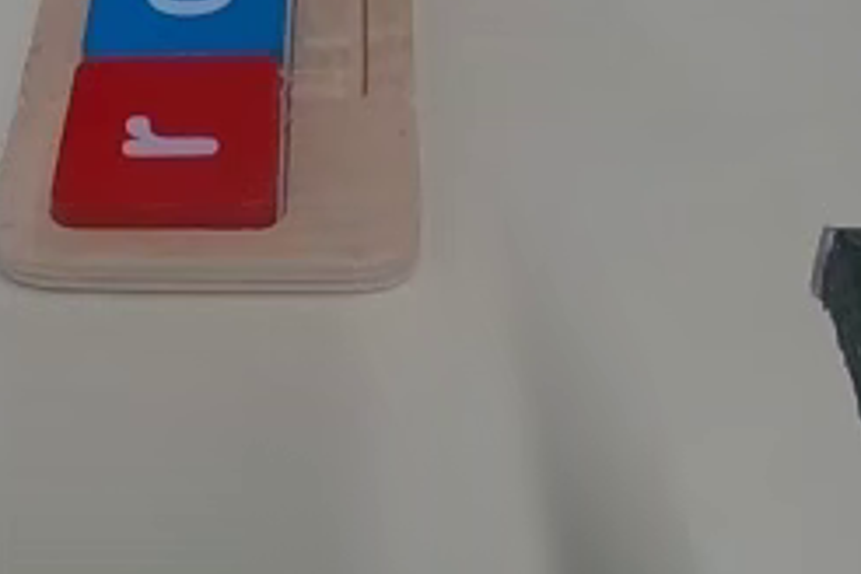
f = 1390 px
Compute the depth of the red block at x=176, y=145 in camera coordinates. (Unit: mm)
196 millimeters
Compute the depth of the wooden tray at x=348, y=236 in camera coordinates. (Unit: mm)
189 millimeters
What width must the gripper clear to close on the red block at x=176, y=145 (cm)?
3.1 centimeters
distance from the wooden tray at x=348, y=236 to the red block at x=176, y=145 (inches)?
1.1 inches
